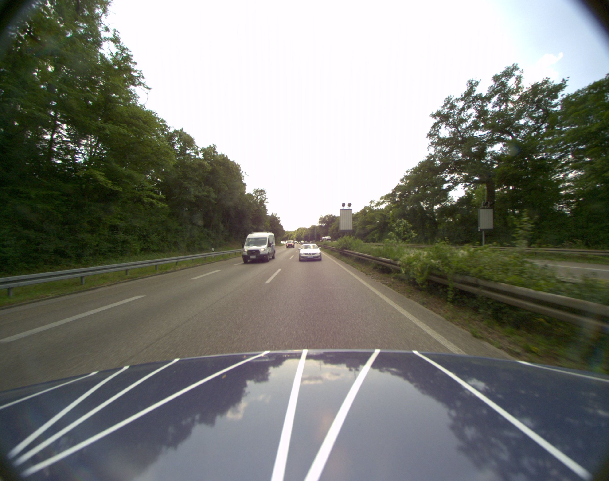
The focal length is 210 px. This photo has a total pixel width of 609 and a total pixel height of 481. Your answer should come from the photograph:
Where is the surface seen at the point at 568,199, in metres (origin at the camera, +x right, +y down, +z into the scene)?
(20.06, -3.32, 16.30)

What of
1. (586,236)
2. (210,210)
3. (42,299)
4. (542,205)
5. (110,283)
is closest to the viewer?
(42,299)

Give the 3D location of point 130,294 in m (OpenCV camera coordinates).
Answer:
(-6.30, 1.85, 7.71)

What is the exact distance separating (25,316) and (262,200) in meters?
43.4

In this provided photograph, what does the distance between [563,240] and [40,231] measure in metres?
32.7

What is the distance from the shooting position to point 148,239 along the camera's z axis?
54.4 ft

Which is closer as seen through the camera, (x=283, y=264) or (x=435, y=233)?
(x=283, y=264)

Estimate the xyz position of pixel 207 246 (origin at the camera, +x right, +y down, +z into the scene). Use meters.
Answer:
(-11.91, 0.38, 25.98)

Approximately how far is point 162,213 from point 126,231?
4180mm

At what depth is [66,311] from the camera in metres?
5.95

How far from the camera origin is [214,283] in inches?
364

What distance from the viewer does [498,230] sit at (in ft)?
74.3

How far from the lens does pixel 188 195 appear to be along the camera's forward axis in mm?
21100

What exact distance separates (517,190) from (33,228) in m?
33.8

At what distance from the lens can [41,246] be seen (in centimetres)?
979

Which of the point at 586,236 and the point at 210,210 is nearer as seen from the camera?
the point at 586,236

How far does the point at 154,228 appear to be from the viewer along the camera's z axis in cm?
1663

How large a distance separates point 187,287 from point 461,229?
31.8m

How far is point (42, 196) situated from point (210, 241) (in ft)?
60.9

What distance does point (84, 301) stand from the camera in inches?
274

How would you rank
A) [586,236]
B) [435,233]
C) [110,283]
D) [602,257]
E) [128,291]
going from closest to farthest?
[128,291] → [110,283] → [602,257] → [586,236] → [435,233]

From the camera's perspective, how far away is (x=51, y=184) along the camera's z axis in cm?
980

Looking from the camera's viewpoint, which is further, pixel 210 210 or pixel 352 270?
pixel 210 210
